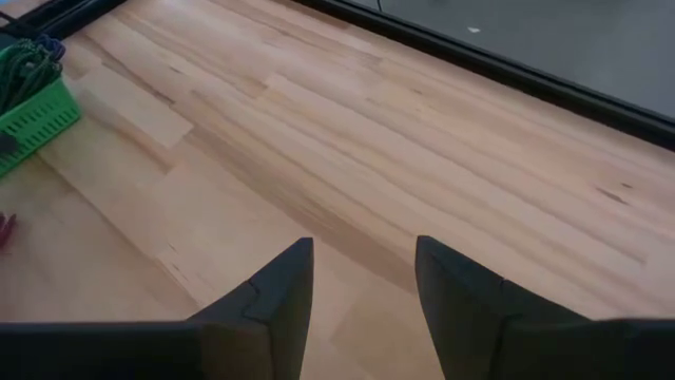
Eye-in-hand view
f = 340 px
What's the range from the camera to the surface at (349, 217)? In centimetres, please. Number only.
32.7
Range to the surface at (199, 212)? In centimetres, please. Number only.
34.2
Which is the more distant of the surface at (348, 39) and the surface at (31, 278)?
surface at (348, 39)
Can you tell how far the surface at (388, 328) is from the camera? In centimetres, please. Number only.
27.6
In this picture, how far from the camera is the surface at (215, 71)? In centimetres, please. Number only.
44.7
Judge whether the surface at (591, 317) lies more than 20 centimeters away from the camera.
Yes
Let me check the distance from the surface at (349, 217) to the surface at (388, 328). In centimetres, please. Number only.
10.4
